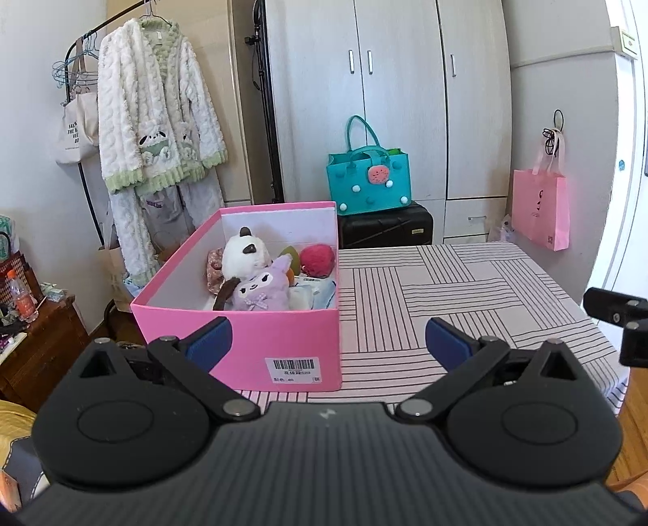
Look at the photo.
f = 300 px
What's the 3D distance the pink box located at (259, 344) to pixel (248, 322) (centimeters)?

Around 2.6 centimeters.

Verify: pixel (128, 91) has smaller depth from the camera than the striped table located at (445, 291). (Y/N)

N.

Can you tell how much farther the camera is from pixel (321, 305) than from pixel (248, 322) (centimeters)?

Around 16.0 centimeters.

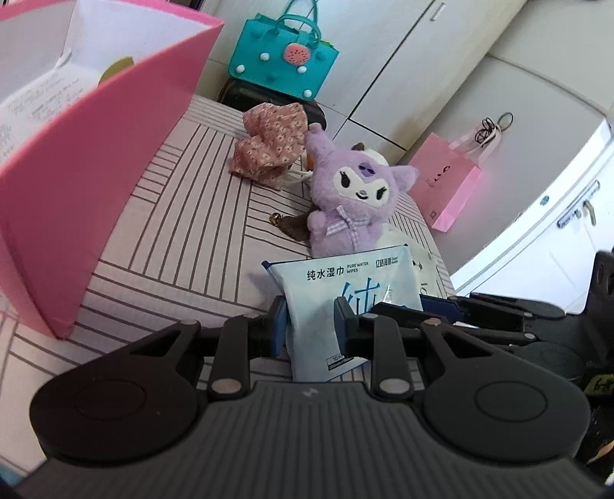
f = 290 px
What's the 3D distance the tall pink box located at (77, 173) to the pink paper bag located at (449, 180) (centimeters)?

Around 98.6 centimeters.

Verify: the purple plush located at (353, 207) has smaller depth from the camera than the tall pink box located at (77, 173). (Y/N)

N.

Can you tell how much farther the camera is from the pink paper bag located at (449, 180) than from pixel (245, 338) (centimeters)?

Around 78.5 centimeters.

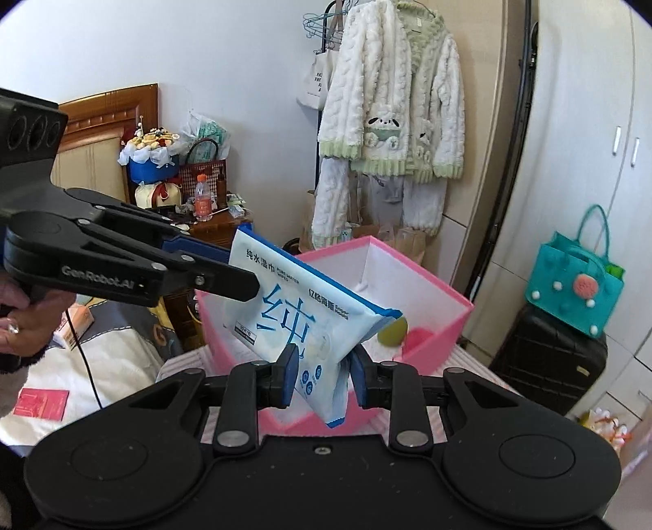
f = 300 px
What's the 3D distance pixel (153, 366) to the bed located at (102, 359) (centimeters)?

Around 14.2 centimeters.

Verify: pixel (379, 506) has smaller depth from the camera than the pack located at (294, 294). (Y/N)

Y.

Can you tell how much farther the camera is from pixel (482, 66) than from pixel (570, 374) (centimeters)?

Around 17.1 centimeters.

